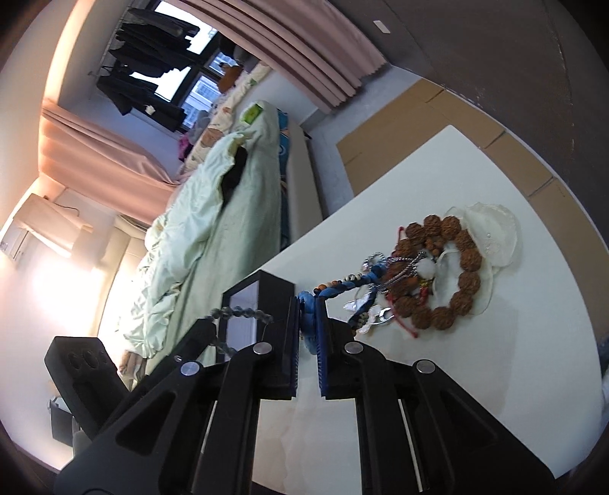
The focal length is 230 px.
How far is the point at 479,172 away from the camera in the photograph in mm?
174

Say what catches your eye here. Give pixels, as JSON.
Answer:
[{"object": "brown bead bracelet", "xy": [445, 274]}]

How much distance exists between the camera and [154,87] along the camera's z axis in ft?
5.702

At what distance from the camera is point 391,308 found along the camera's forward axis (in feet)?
0.653

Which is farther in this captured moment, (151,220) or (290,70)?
(151,220)

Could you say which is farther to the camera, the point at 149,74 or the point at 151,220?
the point at 151,220

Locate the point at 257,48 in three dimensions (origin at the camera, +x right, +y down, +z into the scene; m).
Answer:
(-0.296, -1.207, 1.052)

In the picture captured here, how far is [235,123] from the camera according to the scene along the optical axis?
61.62 inches

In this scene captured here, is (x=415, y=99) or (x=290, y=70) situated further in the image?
(x=290, y=70)

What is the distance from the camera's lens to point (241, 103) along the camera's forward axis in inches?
57.39

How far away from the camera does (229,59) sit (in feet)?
6.026

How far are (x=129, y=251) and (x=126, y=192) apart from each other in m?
0.647

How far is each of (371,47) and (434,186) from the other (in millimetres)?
1537

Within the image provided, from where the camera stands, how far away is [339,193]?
3.607ft

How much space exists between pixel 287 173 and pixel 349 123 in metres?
0.669

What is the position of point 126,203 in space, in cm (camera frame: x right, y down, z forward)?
(-187.8, -42.8, 189.9)

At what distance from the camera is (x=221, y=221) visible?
753 millimetres

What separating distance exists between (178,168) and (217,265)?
2099 mm
